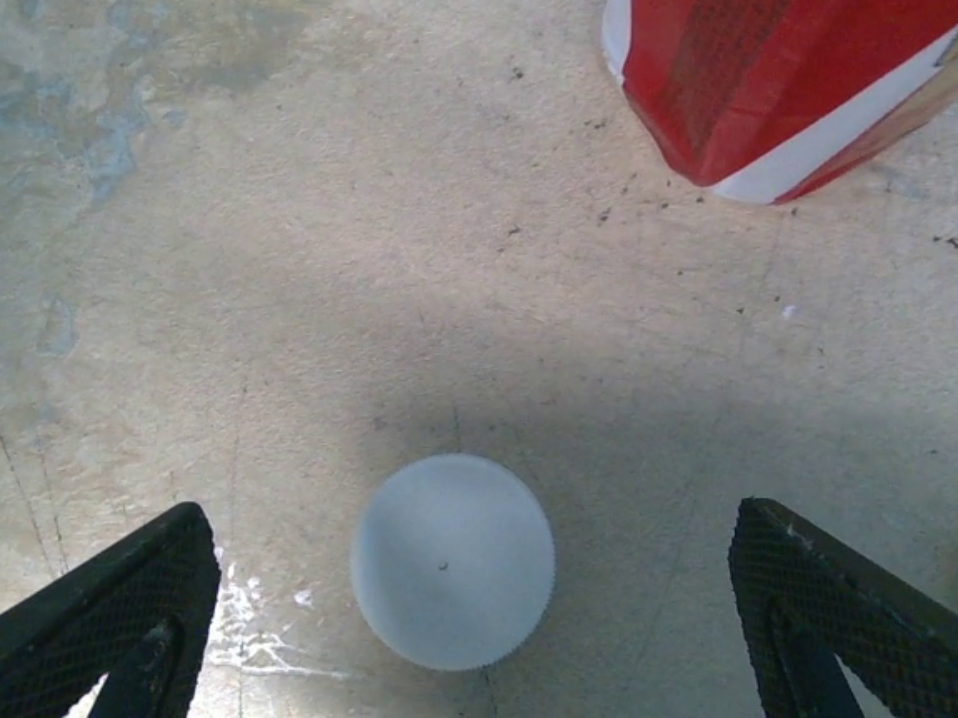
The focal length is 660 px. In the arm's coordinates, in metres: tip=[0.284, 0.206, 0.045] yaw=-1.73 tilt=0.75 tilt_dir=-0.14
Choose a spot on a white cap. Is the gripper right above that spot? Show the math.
White cap: at (452, 562)
Spot straight below the gripper: (479, 525)
Gap right in the picture ≈ -0.005 m
Gap up in the picture ≈ -0.007 m
Picture right, in the arm's axes = (cos(yaw), sin(yaw)) = (cos(-1.73), sin(-1.73)) = (-0.159, -0.987)
Picture up, in the arm's axes = (-sin(yaw), cos(yaw)) = (0.987, -0.159)
Move = gap right × picture right + gap up × picture up = -0.005 × (-0.159, -0.987) + (-0.007) × (0.987, -0.159) = (-0.006, 0.006) m
Goal = tip + move = (0.284, 0.206) + (-0.006, 0.006) = (0.278, 0.212) m
Distance to move = √((-0.006)² + 0.006²) = 0.008 m
Lined up (within 0.02 m)? 0.008 < 0.02, so yes
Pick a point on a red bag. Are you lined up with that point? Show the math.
Red bag: at (797, 54)
Spot straight below the gripper: (479, 525)
Gap right in the picture ≈ 0.051 m
Gap up in the picture ≈ 0.070 m
Picture right, in the arm's axes = (cos(yaw), sin(yaw)) = (cos(-1.73), sin(-1.73)) = (-0.159, -0.987)
Picture up, in the arm's axes = (-sin(yaw), cos(yaw)) = (0.987, -0.159)
Move = gap right × picture right + gap up × picture up = 0.051 × (-0.159, -0.987) + 0.070 × (0.987, -0.159) = (0.061, -0.061) m
Goal = tip + move = (0.284, 0.206) + (0.061, -0.061) = (0.345, 0.145) m
Distance to move = √(0.061² + (-0.061)²) = 0.086 m
Lined up (within 0.02 m)? 0.086 ≥ 0.02, so no
